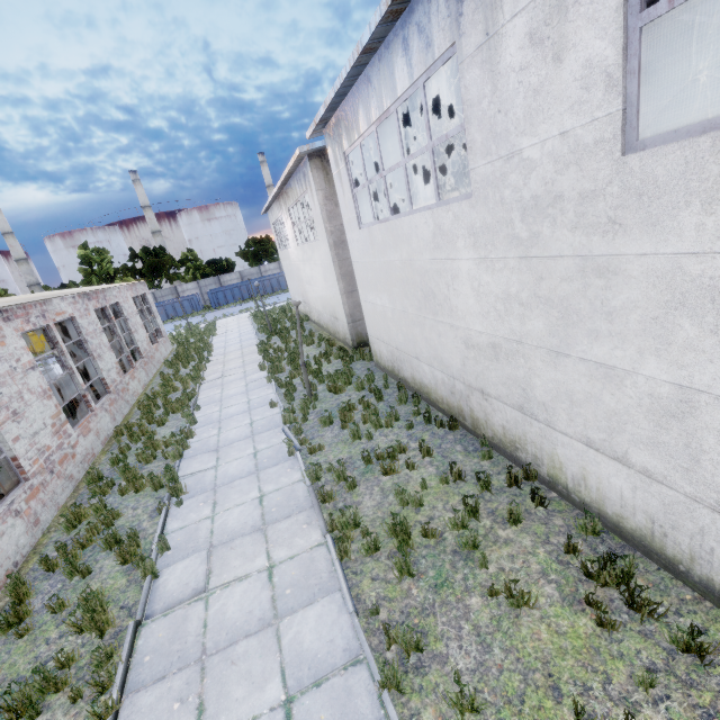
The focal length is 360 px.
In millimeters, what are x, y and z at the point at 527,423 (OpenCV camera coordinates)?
(2891, 1100, 6230)

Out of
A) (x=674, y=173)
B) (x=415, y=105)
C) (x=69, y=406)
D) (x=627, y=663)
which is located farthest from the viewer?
(x=69, y=406)

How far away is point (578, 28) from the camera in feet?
11.7

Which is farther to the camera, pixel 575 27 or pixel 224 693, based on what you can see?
pixel 224 693

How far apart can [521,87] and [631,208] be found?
2076 mm

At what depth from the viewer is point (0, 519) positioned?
7.27 meters

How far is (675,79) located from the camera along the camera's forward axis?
14.9m

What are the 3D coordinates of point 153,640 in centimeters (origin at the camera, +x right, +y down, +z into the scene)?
(-297, 404, 518)

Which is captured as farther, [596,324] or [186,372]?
[186,372]

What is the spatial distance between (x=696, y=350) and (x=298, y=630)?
18.7 feet

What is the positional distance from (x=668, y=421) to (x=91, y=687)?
25.8ft

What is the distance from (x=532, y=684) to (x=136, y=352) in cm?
2099

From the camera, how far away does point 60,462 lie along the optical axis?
381 inches

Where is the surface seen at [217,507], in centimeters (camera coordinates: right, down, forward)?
(-306, 318, 773)

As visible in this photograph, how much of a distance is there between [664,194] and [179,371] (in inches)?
802

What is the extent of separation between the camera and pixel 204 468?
934 cm

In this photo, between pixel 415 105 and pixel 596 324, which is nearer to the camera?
pixel 596 324

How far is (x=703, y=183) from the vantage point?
10.00ft

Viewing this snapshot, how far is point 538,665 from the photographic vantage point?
3928mm

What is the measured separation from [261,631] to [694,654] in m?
5.03

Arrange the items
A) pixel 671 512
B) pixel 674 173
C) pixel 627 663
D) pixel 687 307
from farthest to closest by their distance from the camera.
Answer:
pixel 671 512
pixel 627 663
pixel 687 307
pixel 674 173

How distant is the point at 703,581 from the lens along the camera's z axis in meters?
4.12

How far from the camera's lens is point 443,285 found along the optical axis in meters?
7.38
